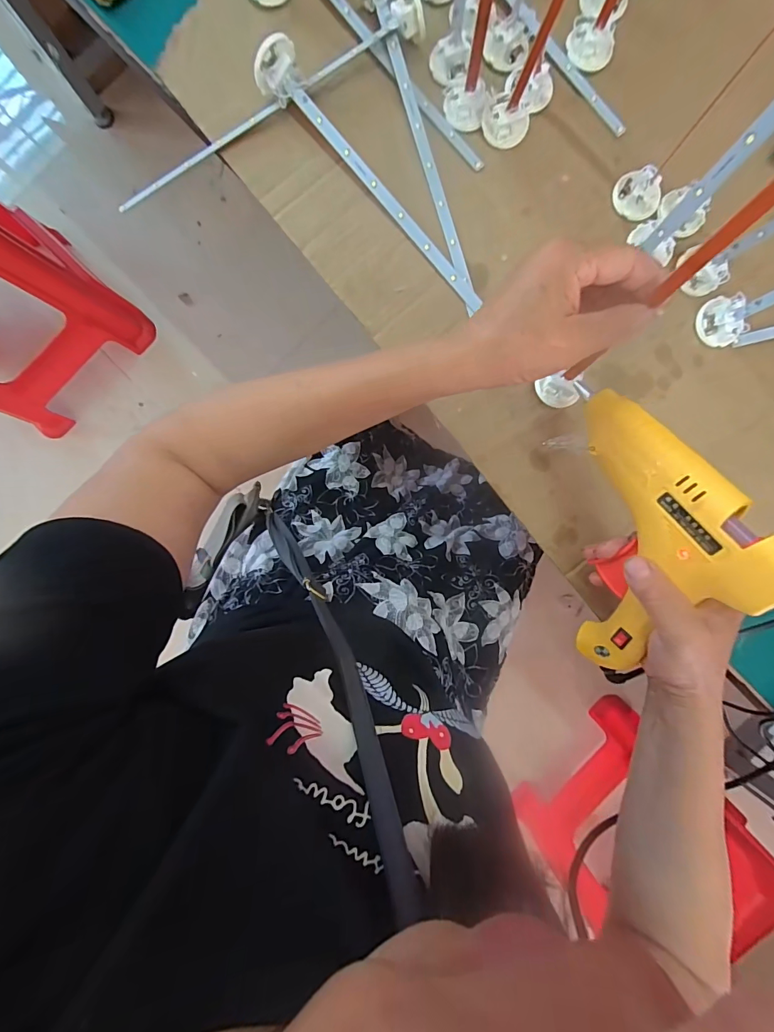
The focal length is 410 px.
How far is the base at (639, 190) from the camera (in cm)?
34.0
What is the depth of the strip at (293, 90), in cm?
33.9
